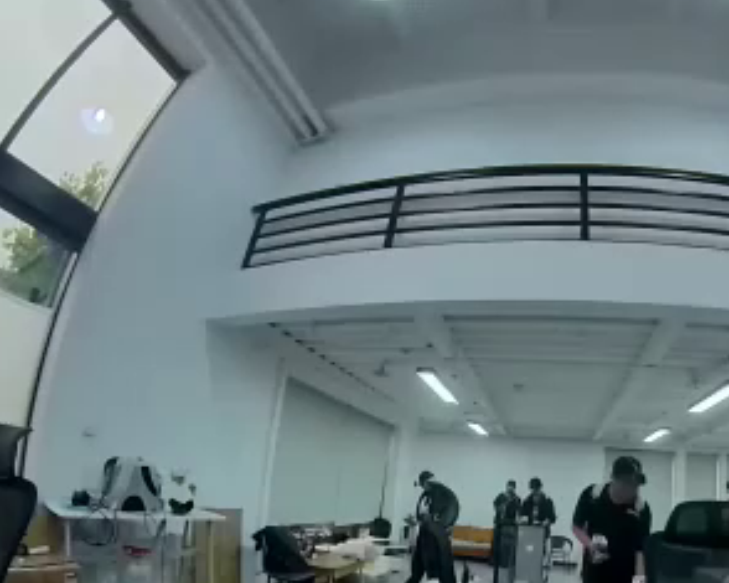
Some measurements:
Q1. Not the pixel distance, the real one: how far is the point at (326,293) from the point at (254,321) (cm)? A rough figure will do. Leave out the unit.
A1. 84

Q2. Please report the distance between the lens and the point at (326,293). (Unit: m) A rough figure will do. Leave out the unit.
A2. 2.96

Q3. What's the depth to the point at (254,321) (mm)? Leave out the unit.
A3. 3410

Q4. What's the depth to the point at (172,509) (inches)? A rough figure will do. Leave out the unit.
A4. 91

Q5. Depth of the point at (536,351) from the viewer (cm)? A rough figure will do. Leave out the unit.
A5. 325

